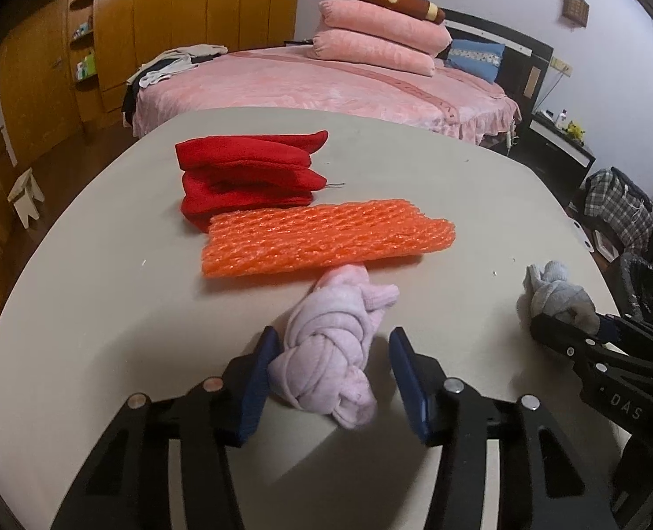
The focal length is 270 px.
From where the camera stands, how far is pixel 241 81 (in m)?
0.61

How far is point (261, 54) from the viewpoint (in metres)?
1.17

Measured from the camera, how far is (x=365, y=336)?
0.11 meters

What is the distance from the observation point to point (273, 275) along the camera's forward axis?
0.487ft

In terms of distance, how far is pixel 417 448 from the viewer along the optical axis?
9.3cm

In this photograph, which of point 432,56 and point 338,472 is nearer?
point 338,472

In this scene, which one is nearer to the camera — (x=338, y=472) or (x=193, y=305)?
(x=338, y=472)

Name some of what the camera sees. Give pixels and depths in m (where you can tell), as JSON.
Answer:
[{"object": "folded red cloth", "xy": [250, 174], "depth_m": 0.140}, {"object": "knotted pink sock", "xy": [329, 350], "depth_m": 0.095}, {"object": "grey table", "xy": [91, 288]}, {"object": "orange foam net", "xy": [325, 238]}]

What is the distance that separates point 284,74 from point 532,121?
4.875 feet

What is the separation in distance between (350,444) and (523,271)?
0.17 metres

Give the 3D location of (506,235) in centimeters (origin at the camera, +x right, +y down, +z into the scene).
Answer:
(15.2, -2.6, 19.3)

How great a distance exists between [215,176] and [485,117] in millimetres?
1228

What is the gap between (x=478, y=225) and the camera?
0.20 metres

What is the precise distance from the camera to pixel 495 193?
237 mm

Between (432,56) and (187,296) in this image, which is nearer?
(187,296)

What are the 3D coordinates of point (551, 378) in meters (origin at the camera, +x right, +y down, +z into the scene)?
(0.138, 0.069, 0.112)

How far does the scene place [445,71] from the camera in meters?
1.28

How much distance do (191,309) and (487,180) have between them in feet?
1.00
